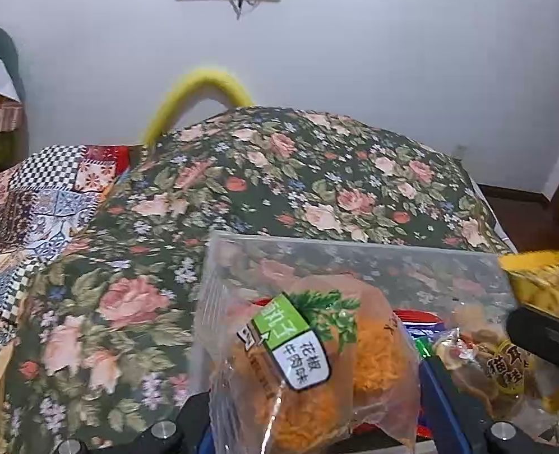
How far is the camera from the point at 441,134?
158.7cm

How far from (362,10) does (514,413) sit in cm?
147.4

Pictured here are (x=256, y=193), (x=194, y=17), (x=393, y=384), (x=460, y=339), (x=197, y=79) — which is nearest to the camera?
(x=393, y=384)

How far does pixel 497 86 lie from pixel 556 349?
1832mm

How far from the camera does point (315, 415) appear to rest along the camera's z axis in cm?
7.6

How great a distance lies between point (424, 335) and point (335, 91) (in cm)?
139.1

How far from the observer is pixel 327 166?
582mm

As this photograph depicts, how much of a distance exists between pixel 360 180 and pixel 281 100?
3.231 ft

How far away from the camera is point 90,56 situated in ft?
3.82

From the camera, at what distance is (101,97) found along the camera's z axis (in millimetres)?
1282

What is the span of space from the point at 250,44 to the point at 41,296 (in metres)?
1.27

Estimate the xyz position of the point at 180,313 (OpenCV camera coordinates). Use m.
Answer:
(-0.084, 0.069, 0.273)

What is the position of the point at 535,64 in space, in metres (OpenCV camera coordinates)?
(1.291, -0.946, 1.313)

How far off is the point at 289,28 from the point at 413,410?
143.7 centimetres

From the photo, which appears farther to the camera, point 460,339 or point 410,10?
point 410,10

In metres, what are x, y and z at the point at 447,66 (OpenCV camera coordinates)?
(0.740, -0.787, 1.356)

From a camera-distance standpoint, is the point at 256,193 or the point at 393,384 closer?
the point at 393,384

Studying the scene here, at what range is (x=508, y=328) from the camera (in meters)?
0.12

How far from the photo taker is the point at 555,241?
1564mm

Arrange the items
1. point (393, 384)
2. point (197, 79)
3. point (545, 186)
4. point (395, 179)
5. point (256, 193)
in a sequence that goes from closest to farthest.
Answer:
point (393, 384) → point (256, 193) → point (395, 179) → point (197, 79) → point (545, 186)

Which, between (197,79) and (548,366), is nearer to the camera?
(548,366)

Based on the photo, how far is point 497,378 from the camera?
6.56 inches

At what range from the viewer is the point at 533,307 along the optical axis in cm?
11.5
